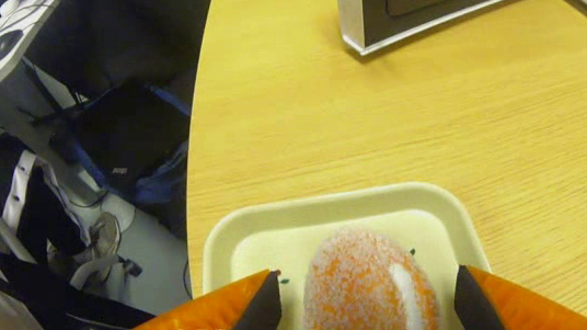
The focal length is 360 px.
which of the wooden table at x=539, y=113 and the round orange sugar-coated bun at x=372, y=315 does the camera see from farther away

The wooden table.

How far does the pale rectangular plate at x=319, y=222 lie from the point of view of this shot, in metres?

0.206 m.

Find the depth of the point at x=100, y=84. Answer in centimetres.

95.3 cm.

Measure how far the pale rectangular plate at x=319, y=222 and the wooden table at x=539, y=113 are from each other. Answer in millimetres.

184 mm.

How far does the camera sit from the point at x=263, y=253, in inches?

8.0 in.

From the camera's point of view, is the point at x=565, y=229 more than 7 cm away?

Yes.

